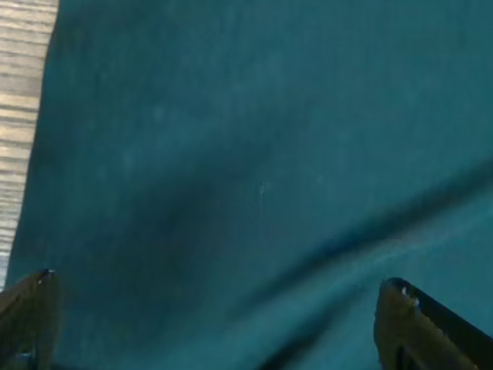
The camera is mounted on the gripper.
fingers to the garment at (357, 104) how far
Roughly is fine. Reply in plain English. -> Something like 13cm.
